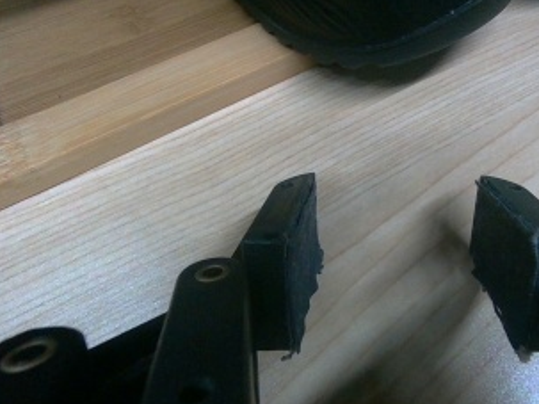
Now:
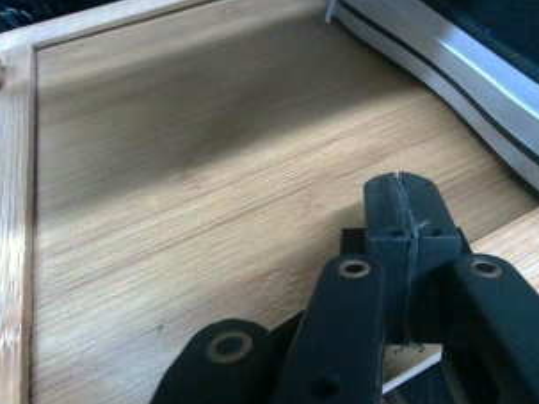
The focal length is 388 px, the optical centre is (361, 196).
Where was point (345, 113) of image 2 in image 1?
out of view
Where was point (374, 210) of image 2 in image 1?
on the gripper
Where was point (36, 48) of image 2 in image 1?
out of view
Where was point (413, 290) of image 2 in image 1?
moved
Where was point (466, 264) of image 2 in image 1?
on the gripper
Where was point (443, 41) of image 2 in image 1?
out of view
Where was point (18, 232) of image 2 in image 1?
out of view
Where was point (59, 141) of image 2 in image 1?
out of view
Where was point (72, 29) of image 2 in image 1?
out of view
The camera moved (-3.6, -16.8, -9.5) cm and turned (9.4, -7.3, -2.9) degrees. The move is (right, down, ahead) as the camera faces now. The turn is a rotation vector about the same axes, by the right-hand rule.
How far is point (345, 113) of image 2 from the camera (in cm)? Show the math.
Match in image 1: out of view, so can't triangulate
Depth ≈ 14.7 cm
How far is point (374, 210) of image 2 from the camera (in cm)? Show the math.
Match in image 1: it moves with the camera, so can't triangulate
Depth ≈ 8.5 cm
